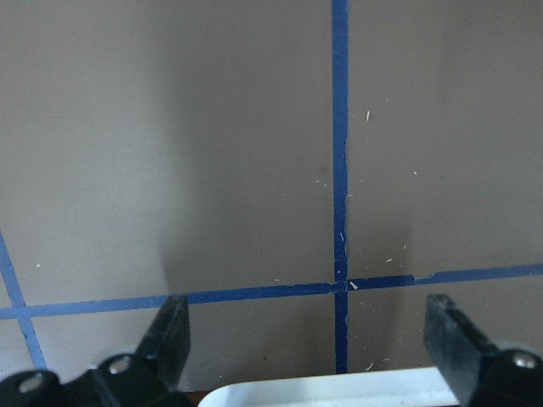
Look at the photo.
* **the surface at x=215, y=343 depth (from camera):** 311 mm
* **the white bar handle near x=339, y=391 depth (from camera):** 146 mm
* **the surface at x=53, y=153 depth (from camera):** 255 mm
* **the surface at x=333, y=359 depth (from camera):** 320 mm
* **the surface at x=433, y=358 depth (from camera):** 136 mm
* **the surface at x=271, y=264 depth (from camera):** 288 mm
